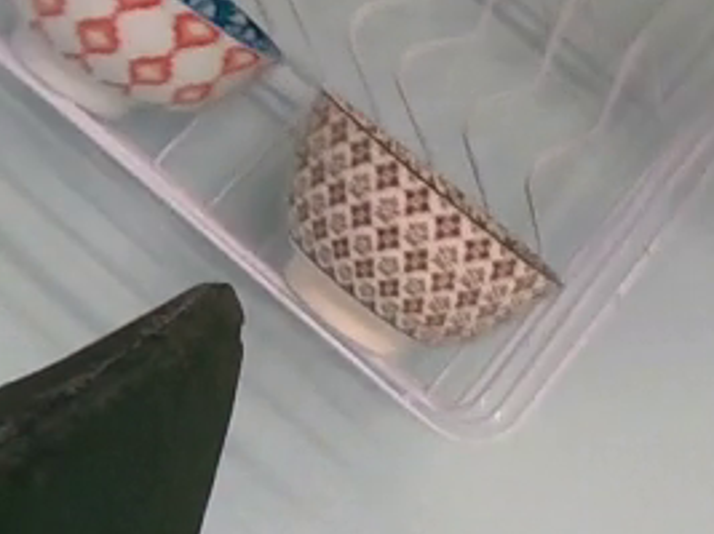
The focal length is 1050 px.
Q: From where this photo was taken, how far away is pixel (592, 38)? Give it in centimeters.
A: 48.3 centimeters.
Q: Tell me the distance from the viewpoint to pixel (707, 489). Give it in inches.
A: 17.4 inches.
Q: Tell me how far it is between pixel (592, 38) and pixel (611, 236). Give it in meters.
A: 0.099 meters.
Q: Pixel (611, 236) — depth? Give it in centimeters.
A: 46.0 centimeters.
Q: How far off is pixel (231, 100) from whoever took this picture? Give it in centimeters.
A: 47.5 centimeters.
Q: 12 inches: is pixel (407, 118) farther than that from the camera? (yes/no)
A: Yes.
